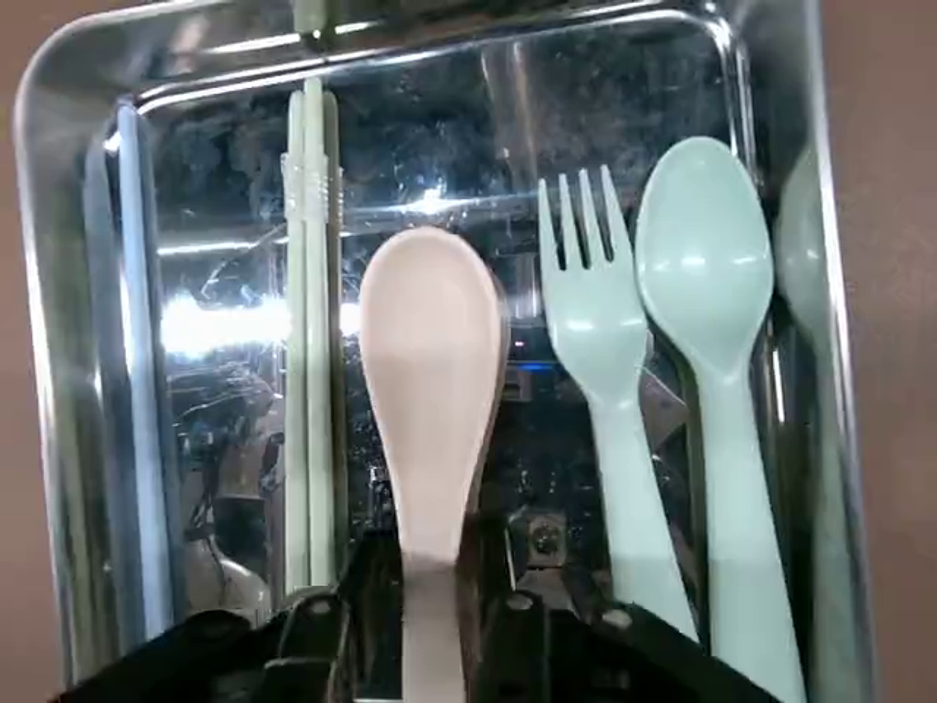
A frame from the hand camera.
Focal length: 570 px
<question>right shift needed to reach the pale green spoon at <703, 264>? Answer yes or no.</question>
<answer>Yes</answer>
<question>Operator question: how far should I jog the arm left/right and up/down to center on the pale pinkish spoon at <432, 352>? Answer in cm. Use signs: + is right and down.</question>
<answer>-0.1, -5.6</answer>
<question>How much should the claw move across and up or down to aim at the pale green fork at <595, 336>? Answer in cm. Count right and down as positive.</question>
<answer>4.0, -6.0</answer>
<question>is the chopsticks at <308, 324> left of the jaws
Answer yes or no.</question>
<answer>Yes</answer>
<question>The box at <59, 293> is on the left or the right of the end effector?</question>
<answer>left</answer>
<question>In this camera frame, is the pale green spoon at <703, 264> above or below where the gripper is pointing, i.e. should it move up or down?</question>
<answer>up</answer>
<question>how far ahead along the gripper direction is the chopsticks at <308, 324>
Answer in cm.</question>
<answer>1.2</answer>
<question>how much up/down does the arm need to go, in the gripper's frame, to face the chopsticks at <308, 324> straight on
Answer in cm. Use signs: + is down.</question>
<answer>-6.2</answer>
